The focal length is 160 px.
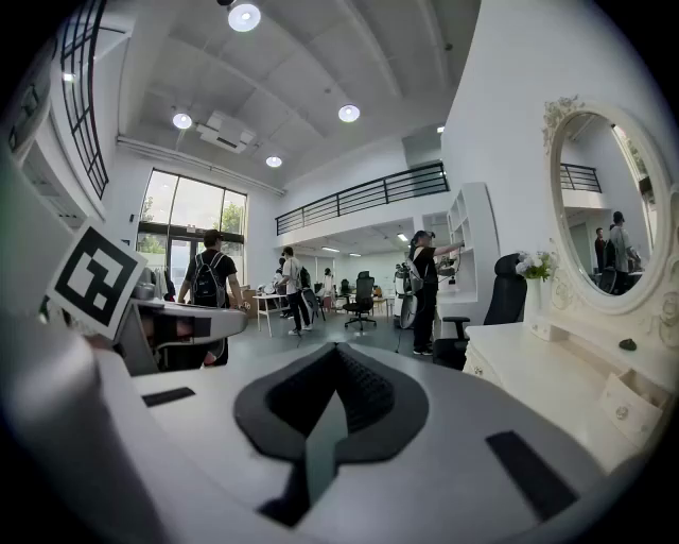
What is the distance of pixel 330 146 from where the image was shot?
4399mm

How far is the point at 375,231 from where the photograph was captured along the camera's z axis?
4290mm

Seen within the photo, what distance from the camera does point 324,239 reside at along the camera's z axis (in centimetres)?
509.7

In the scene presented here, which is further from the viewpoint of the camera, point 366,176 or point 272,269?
point 272,269

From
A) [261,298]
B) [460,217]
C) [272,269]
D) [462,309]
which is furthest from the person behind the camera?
[272,269]

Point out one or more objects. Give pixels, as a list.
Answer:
- mirror (605,214)

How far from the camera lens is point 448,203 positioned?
2.915 meters

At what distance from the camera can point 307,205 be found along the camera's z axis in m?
5.136

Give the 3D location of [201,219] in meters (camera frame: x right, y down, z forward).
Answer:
(-4.159, -1.407, 3.826)

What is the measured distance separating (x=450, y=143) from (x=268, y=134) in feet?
15.307

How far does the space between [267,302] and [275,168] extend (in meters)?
5.079

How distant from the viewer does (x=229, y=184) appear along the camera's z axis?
4.441 metres

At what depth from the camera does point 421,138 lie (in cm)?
338.8

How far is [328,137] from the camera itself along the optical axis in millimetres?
4122

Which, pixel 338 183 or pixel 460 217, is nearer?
pixel 460 217

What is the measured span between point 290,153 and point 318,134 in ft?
4.138

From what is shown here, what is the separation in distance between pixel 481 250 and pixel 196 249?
19.663 ft

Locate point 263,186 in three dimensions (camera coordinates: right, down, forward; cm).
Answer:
(-286.5, -300.8, 535.3)
